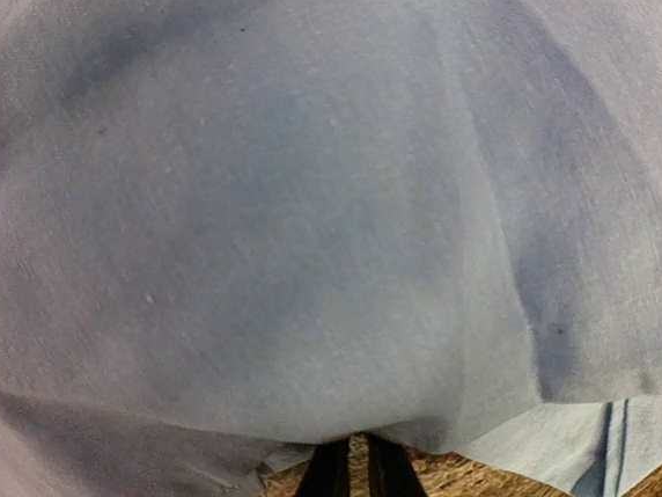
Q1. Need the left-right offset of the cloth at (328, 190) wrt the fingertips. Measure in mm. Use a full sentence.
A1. The lateral offset of the cloth at (328, 190) from the gripper fingertips is 7 mm to the left.

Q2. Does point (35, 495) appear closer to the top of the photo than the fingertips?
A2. No.

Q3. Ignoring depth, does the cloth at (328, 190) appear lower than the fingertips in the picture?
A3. No.

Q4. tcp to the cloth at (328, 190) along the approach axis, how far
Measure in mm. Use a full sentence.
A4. Ignoring sideways offset, the cloth at (328, 190) is ahead of the fingertips along the gripper's pointing direction by 9 mm.

